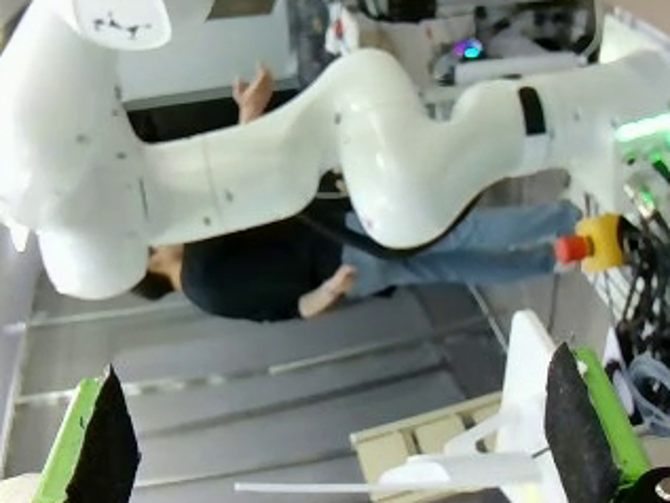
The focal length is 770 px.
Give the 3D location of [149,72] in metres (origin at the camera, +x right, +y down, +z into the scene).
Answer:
(-1.035, -0.983, 4.144)

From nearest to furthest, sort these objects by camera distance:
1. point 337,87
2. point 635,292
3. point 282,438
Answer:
point 337,87
point 635,292
point 282,438

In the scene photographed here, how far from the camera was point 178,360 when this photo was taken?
13.108 feet

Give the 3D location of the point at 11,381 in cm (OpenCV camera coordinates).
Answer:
(-156.4, 65.8, 352.8)

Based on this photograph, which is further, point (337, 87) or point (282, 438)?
point (282, 438)

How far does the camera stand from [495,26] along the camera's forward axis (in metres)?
2.621

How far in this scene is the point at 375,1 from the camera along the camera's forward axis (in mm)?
2217

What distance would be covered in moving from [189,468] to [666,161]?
3.111m

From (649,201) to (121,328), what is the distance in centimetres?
364.9

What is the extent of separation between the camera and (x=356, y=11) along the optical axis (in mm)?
2342

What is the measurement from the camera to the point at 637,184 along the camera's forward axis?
85.5cm

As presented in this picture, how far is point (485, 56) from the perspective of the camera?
105.15 inches

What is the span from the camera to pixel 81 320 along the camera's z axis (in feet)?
13.319

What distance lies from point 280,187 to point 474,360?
336.7cm

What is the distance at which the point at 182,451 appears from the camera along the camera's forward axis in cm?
359.3

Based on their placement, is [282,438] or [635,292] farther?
[282,438]

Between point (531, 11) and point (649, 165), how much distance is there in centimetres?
195.0

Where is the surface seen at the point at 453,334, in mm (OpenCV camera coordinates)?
(634, 453, 4125)

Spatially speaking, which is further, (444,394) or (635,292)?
(444,394)

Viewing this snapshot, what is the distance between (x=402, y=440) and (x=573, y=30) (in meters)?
1.612

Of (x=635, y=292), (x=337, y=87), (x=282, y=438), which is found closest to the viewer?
(x=337, y=87)

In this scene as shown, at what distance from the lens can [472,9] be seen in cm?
237.0

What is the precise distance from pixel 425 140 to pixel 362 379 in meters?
3.231
